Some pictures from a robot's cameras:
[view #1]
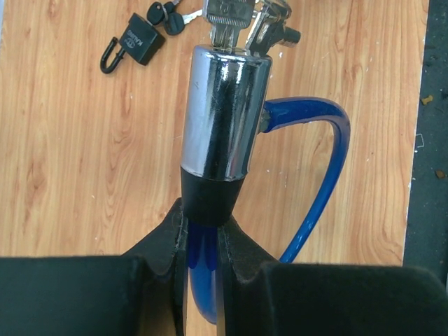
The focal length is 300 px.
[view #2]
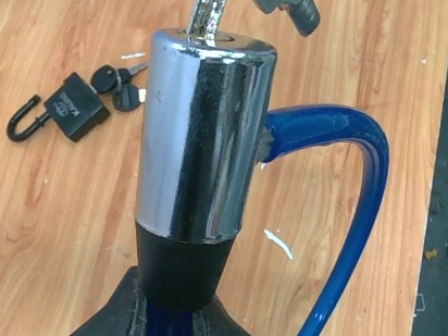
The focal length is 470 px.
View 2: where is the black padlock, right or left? left
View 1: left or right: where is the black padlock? left
